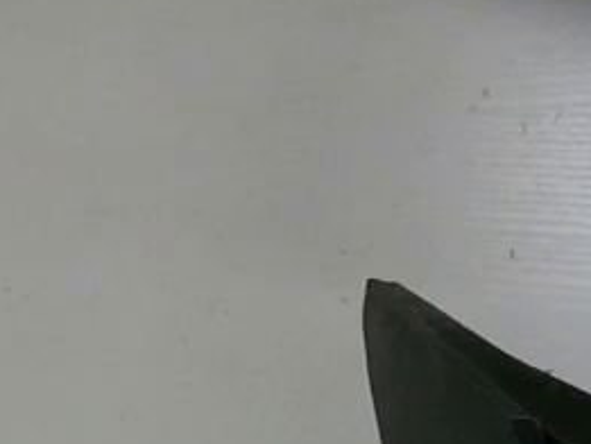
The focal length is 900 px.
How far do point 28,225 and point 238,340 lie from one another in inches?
4.30

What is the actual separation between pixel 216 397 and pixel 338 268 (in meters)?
0.067

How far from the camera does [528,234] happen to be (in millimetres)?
317

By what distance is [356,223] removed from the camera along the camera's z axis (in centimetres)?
33.5

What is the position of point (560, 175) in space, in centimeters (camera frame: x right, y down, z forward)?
(8.9, -1.6, 31.8)

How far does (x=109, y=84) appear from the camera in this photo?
37.8 centimetres

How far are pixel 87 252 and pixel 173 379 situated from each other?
0.214 feet

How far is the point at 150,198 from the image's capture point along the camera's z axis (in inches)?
14.22

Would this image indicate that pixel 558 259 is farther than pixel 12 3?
No

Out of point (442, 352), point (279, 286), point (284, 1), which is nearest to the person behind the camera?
point (442, 352)

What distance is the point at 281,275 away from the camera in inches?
13.35

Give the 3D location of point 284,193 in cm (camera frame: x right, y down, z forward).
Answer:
(-0.5, -1.1, 34.6)

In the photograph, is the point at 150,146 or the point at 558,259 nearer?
the point at 558,259

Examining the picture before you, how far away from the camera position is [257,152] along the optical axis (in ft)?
1.155

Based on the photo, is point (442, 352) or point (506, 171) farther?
point (506, 171)

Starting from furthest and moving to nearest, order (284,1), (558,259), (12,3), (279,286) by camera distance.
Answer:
(12,3)
(284,1)
(279,286)
(558,259)

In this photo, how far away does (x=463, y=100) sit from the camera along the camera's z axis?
0.333m

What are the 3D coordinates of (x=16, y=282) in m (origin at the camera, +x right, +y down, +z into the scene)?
(-0.119, 0.026, 0.372)

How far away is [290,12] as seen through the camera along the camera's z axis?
36.0cm

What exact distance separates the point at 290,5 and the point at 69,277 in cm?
14.3

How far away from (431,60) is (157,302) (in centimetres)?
14.0

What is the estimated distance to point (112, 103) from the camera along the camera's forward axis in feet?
1.233

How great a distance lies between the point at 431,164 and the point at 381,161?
0.059 feet
